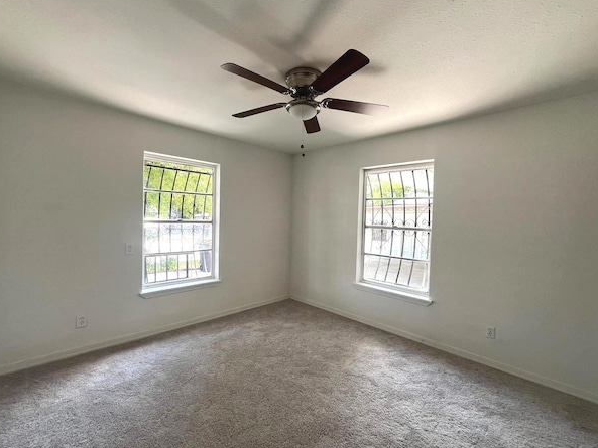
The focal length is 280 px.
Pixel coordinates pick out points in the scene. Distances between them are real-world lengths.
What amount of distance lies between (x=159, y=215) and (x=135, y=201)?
14.0 inches

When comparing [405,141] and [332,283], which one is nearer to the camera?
[405,141]

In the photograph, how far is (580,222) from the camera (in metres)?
2.34

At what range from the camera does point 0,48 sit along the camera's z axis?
1790 mm

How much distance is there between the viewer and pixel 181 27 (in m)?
1.57

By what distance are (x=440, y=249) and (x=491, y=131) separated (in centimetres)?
127

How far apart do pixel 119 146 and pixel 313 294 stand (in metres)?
3.24

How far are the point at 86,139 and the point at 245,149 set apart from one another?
1.90m

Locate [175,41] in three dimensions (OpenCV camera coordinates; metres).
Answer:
(-0.74, -1.10, 1.69)

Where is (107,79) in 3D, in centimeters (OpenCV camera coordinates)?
(-150, -114, 218)

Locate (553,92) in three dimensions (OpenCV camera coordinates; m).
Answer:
(2.02, -1.05, 2.30)

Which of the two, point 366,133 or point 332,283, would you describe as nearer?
point 366,133

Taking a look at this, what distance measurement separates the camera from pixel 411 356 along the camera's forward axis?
289cm

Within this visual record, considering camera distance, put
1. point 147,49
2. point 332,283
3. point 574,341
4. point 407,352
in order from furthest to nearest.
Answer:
1. point 332,283
2. point 407,352
3. point 574,341
4. point 147,49

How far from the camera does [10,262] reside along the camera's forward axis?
7.64ft

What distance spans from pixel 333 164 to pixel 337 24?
266 centimetres

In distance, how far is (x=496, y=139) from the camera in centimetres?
275

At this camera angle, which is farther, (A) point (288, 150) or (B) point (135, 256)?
(A) point (288, 150)

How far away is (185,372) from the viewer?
2431 mm

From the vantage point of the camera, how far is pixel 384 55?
1827 mm

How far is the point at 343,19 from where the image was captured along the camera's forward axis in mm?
1503

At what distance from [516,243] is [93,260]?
4068 millimetres

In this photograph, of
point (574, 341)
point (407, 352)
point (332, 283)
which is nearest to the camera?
point (574, 341)
